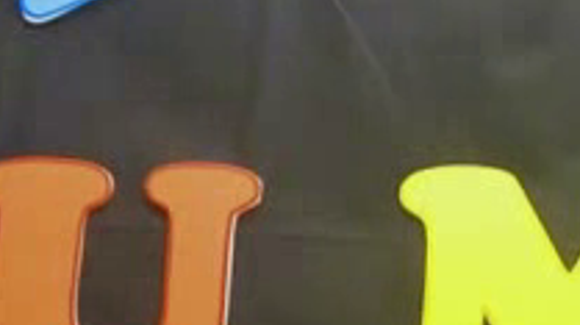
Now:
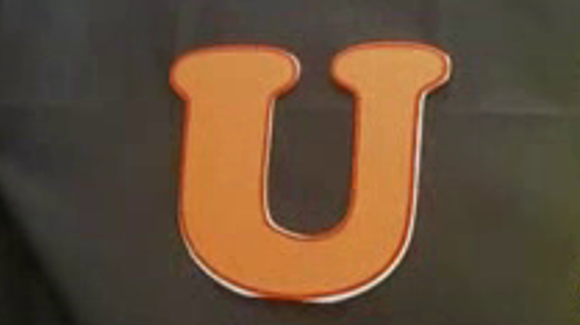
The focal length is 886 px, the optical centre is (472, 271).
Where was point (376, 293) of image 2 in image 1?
out of view
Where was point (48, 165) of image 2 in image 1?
out of view
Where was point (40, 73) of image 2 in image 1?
out of view
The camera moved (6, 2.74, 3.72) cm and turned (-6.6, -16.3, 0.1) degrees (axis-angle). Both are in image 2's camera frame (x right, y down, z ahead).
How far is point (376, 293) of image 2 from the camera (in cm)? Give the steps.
Same point in image 1: out of view, so can't triangulate
Depth: about 87.0 cm
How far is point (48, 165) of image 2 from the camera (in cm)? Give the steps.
Same point in image 1: out of view, so can't triangulate
Depth: about 94.2 cm
